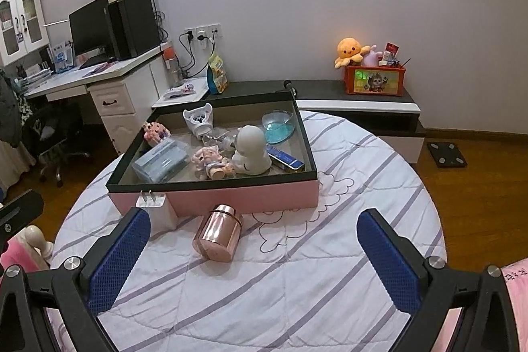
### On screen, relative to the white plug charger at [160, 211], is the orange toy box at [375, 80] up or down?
up

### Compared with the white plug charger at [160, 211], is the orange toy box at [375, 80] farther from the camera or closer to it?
farther

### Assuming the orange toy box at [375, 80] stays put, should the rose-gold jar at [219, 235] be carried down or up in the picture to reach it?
up

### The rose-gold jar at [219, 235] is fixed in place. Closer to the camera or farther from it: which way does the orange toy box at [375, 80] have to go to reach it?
closer

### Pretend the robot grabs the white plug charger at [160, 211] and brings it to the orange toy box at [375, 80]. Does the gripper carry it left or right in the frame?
right

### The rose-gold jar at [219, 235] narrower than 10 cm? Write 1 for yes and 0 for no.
1

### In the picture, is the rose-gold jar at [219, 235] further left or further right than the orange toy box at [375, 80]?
left

